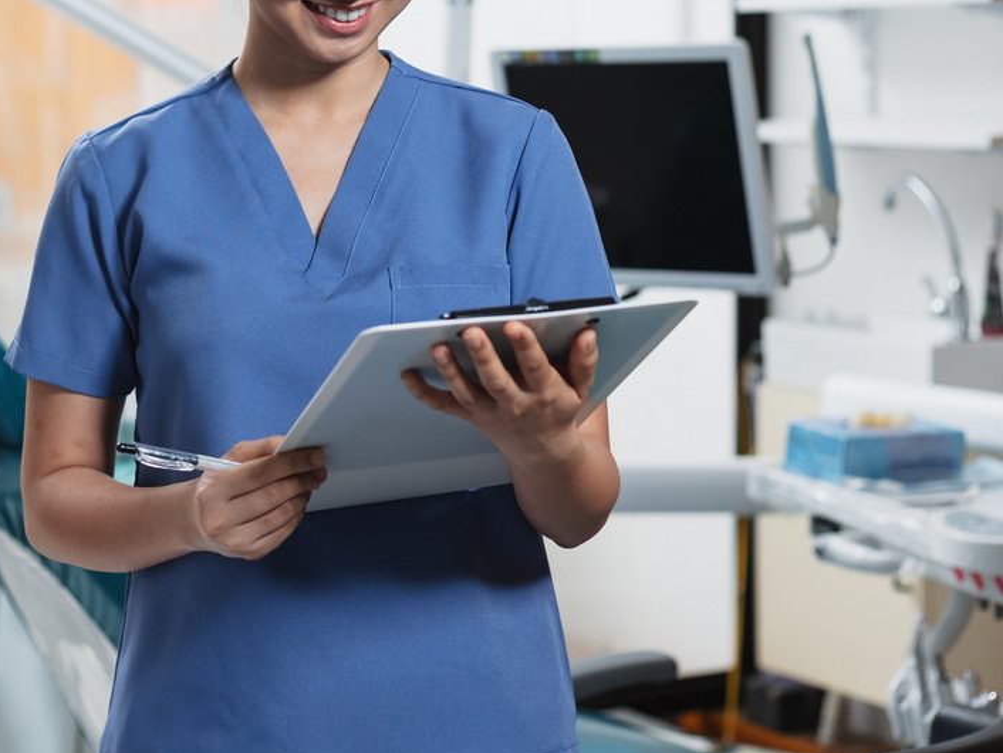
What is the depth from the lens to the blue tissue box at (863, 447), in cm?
229.5
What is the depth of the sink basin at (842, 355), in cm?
342.0
